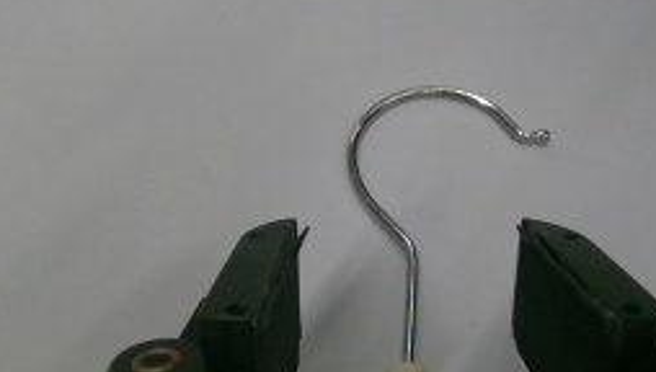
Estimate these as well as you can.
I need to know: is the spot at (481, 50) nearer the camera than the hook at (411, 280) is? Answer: no
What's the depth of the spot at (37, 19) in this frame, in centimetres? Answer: 16.8 cm from the camera.
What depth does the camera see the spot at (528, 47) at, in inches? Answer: Roughly 6.4 in.
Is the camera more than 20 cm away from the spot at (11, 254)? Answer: no
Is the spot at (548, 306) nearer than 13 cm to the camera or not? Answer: yes
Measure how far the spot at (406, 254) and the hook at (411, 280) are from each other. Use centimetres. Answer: About 0.7 cm apart.
